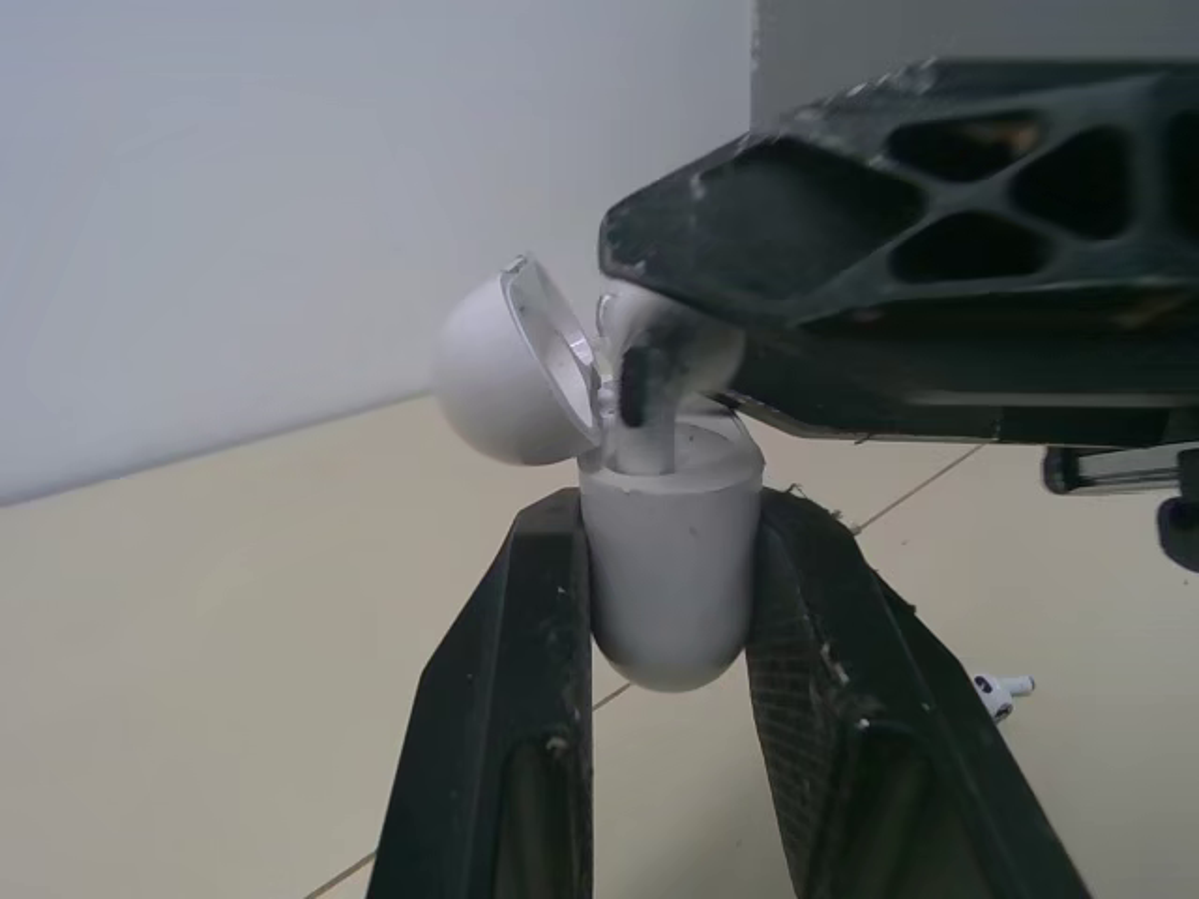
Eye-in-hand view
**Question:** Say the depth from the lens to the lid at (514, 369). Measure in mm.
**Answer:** 71 millimeters

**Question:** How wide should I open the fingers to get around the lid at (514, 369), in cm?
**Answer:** 1.7 centimeters

